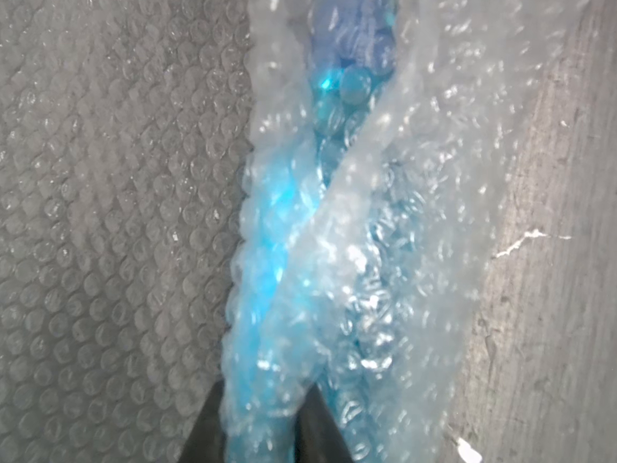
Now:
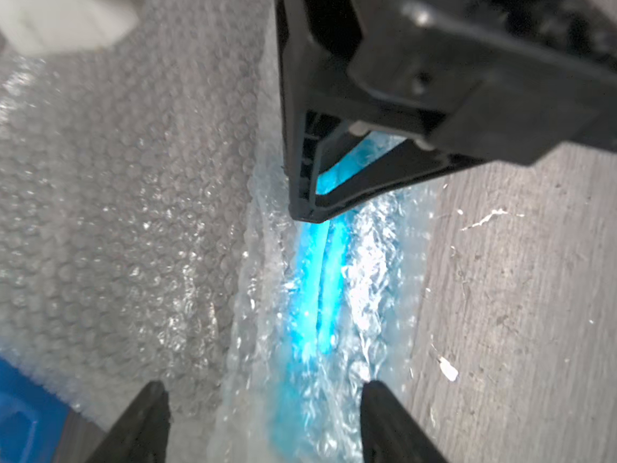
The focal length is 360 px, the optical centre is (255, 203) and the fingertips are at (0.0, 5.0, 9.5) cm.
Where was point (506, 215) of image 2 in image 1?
[544, 238]
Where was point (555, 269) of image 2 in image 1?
[616, 311]
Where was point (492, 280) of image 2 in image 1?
[526, 331]
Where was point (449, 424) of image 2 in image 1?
out of view
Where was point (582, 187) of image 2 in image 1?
out of view
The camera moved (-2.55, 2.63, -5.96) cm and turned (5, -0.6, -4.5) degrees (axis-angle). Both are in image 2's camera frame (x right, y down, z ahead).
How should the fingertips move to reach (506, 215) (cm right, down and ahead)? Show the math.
In image 1: (544, 238)
Lens distortion: small
With the camera's turn undone = (544, 238) rotated by (-5, 0.6, 4.5) degrees = (550, 294)
Shift in y = 294 - 215 = 79 px
Pixels from centre = 294 - 203 = 91 px
Depth = (focal length * move down - pixels from centre * move ahead) / shift = (360 * 2.63 - 91 * (-5.96)) / 79 = (946.8 - (-542.36)) / 79 = 1489.16 / 79 = 18.9 cm
Right of the camera = (x - centre x) * depth / focal length = (506 - 255) * 18.9 / 360 = 13.2 cm
Down from the camera = (y - centre y) * depth / focal length = (215 - 203) * 18.9 / 360 = 0.6 cm
Offset = (right, down, depth) - fingertips = (13.2, 0.6, 18.9) - (0.0, 5.0, 9.5) = (13.2, -4.4, 9.4) cm
Between the fingers? no
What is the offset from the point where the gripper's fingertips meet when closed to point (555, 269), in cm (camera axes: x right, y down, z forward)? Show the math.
In image 1: (616, 311)
Lens distortion: small
With the camera's turn undone = (616, 311) rotated by (-5, 0.6, 4.5) degrees = (625, 378)
Shift in y = 378 - 269 = 109 px
Pixels from centre = 378 - 203 = 175 px
Depth = (focal length * move down - pixels from centre * move ahead) / shift = (360 * 2.63 - 175 * (-5.96)) / 109 = (946.8 - (-1043)) / 109 = 1989.8 / 109 = 18.3 cm
Right of the camera: about 15.2 cm
Down from the camera: about 3.2 cm
Offset = (right, down, depth) - fingertips = (15.2, 3.2, 18.3) - (0.0, 5.0, 9.5) = (15.2, -1.8, 8.8) cm
Between the fingers? no
